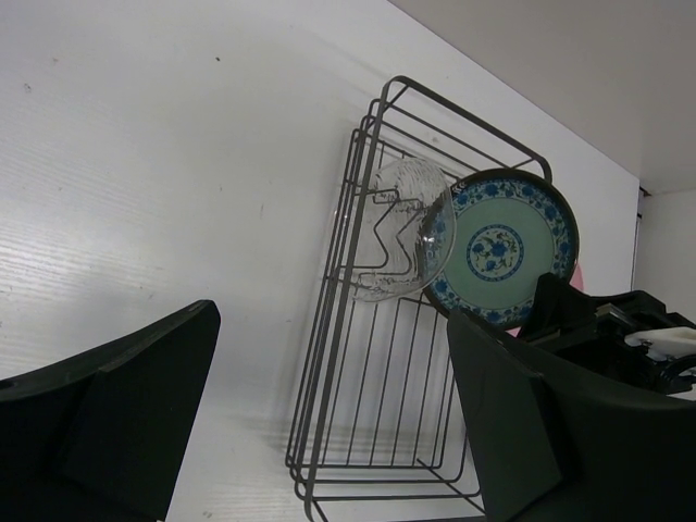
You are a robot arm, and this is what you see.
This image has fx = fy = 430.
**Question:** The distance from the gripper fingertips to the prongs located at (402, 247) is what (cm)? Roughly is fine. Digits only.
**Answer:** 29

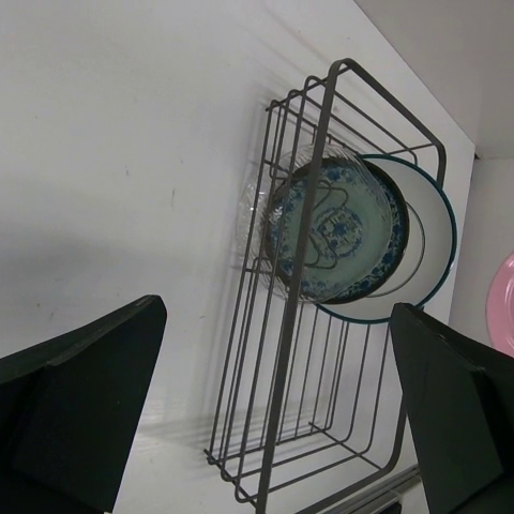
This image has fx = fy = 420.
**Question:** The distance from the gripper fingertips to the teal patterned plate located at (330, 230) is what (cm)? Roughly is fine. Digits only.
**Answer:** 28

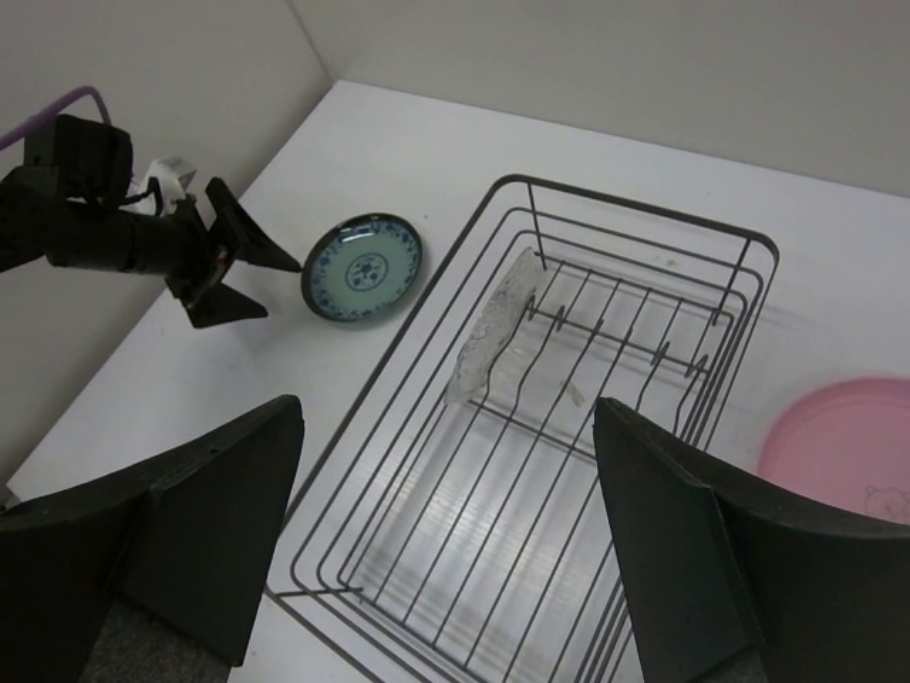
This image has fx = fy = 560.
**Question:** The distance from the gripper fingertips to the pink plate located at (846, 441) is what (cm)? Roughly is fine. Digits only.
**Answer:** 42

